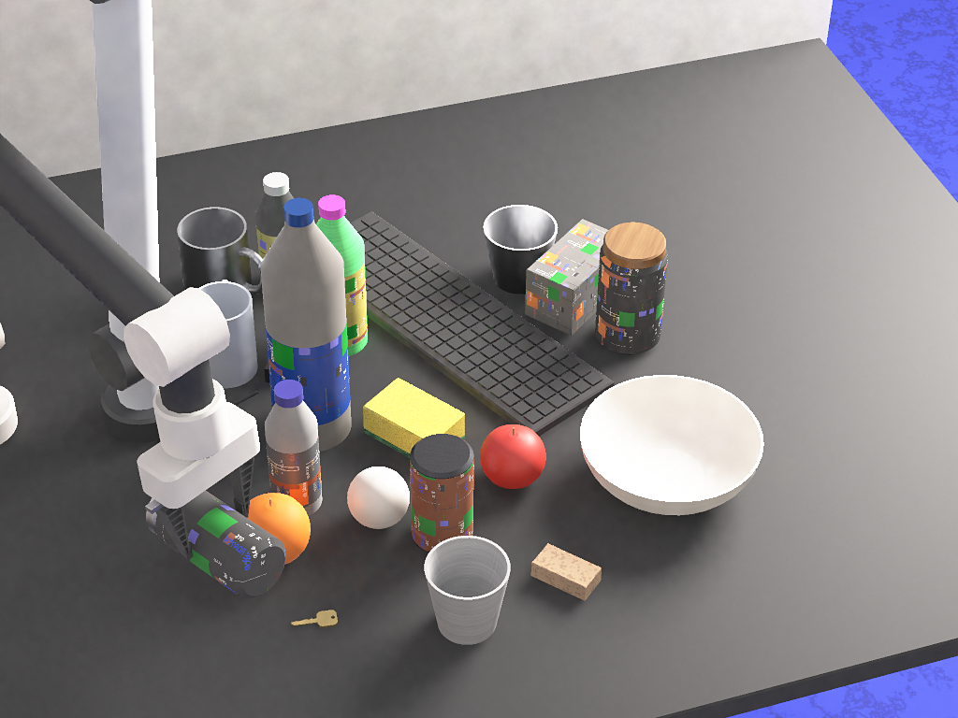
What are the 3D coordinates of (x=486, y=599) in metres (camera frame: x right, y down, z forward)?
(0.007, 0.238, 1.980)

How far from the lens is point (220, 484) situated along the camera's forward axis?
86.81 inches

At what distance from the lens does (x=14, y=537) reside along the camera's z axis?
214.4 cm

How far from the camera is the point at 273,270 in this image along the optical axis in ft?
6.874

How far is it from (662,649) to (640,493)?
8.55 inches

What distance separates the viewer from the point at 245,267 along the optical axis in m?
2.412

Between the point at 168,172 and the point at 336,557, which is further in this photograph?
the point at 168,172

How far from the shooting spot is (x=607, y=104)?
2.760 metres

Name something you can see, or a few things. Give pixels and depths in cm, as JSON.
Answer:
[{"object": "ball", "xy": [378, 497], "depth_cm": 211.2}, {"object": "bottle", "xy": [308, 320], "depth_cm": 211.6}]

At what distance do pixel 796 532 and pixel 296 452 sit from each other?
543 mm

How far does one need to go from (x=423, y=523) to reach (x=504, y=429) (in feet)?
0.495

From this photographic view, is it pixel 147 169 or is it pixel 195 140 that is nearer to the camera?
pixel 147 169

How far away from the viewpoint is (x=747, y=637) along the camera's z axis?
2.048m

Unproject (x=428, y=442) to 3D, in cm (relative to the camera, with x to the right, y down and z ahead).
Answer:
(-5.3, 8.7, 208.2)

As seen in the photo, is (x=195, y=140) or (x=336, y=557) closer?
(x=336, y=557)

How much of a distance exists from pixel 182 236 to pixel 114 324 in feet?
0.896

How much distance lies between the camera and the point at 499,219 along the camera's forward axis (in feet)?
8.054

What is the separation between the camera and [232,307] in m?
2.328
